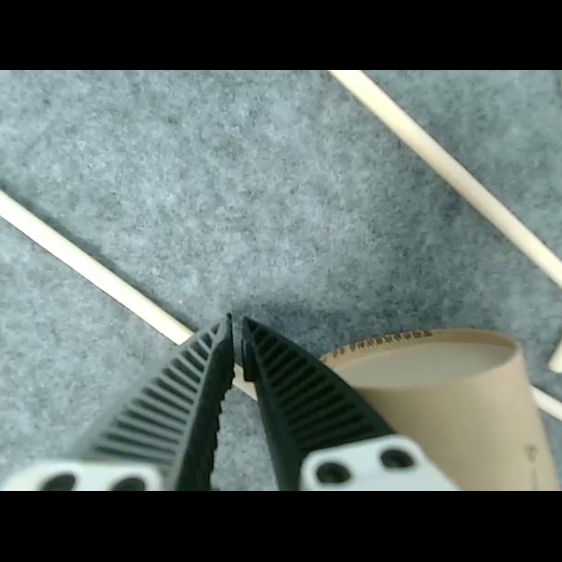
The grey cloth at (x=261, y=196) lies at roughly 12.1 cm from the camera.
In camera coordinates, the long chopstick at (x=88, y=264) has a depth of 11.9 cm.
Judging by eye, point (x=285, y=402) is 9.1 cm from the camera.
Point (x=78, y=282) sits 12.1 cm from the camera.
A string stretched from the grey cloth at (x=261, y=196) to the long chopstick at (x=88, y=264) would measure 5.4 cm.
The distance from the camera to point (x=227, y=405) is 13.4 cm.
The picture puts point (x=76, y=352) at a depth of 12.5 cm.
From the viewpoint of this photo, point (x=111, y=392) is 12.9 cm away.
